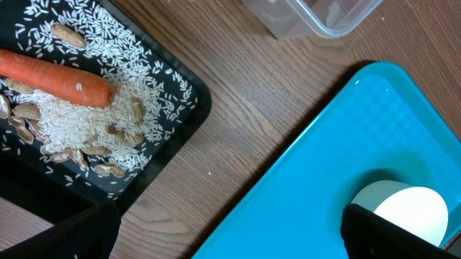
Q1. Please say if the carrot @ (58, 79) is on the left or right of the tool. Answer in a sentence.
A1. To bring the tool in line with the carrot @ (58, 79), nudge it left.

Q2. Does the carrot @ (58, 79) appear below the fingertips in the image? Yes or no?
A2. No.

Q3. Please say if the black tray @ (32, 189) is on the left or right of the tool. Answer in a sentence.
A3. To bring the tool in line with the black tray @ (32, 189), nudge it left.

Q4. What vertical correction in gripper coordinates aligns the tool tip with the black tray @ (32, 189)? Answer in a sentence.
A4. In the end effector's frame, the vertical correction needed to align with the black tray @ (32, 189) is 8cm down.

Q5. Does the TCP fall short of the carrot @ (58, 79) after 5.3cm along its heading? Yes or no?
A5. Yes

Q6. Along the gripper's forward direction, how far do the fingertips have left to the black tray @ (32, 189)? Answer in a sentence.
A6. The fingertips would draw level with the black tray @ (32, 189) after a forward move of 10cm.

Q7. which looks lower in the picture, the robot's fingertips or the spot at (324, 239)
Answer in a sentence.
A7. In the picture, the spot at (324, 239) appears lower than the robot's fingertips.

